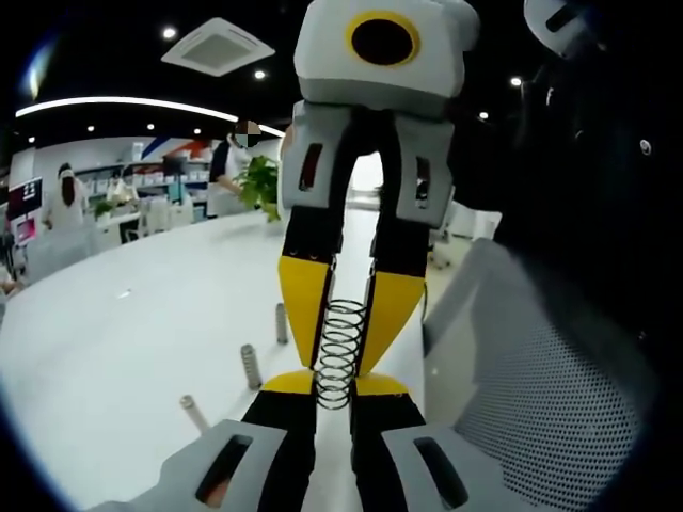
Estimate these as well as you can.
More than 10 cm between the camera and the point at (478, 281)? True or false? true
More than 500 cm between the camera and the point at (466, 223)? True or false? false
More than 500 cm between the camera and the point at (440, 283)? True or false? false
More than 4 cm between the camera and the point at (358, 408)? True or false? true
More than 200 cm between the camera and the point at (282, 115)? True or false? true
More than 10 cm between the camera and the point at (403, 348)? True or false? true
